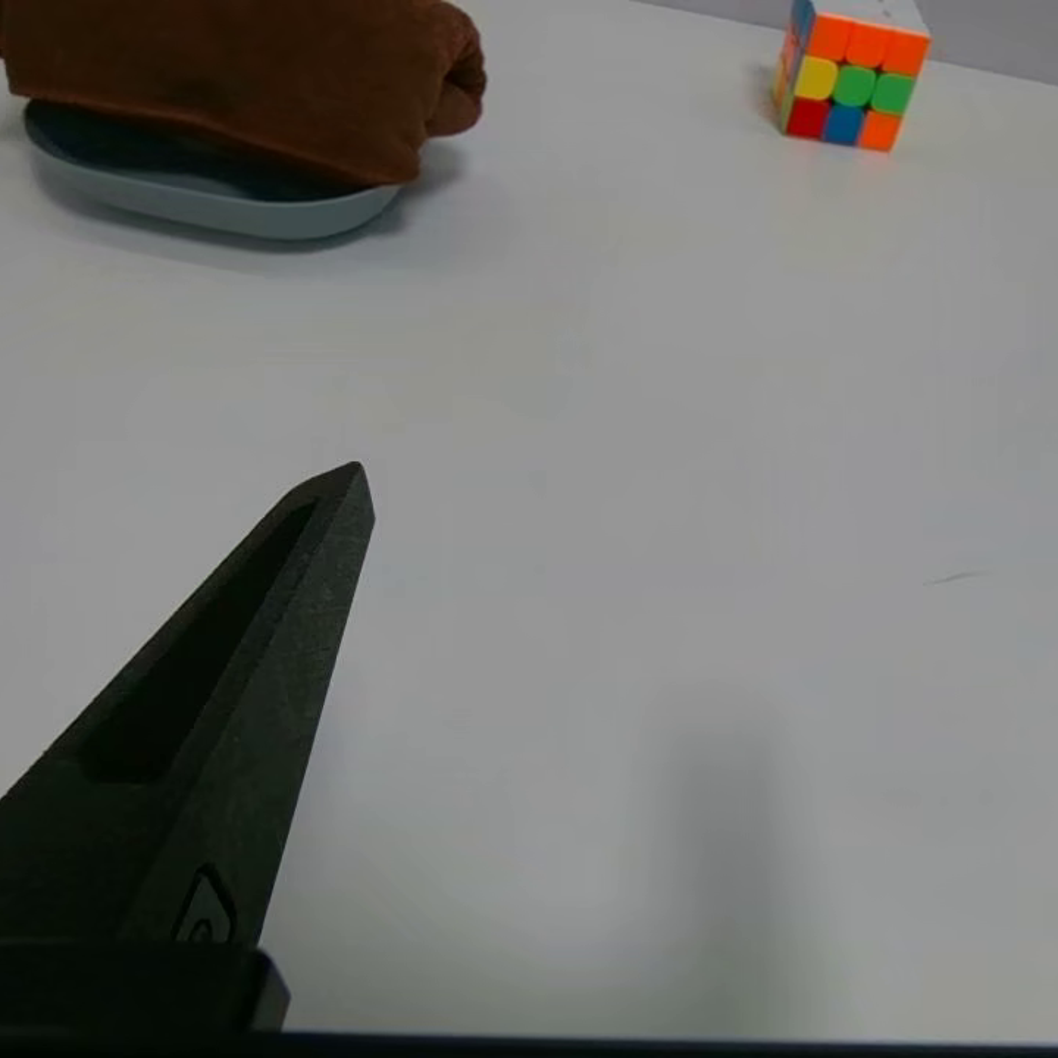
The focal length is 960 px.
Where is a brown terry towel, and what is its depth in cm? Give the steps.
Pixel: (318, 83)
Endpoints: (12, 92), (482, 92)
Apparent size = 482 - 12 = 470 px
Actual size ≈ 15.5 cm
Distance from the camera = focal length × actual size / apparent size = 960 × 15.5 / 470 = 31.7 cm
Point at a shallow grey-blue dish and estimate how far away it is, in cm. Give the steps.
Pixel: (147, 171)
Endpoints: (32, 143), (365, 223)
Apparent size = √((365 - 32)² + (223 - 143)²) = 342 px
Actual size ≈ 11.3 cm
Distance from the camera = focal length × actual size / apparent size = 960 × 11.3 / 342 = 31.7 cm
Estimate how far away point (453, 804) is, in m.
0.21
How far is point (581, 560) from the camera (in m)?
0.26
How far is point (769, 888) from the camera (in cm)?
21.0
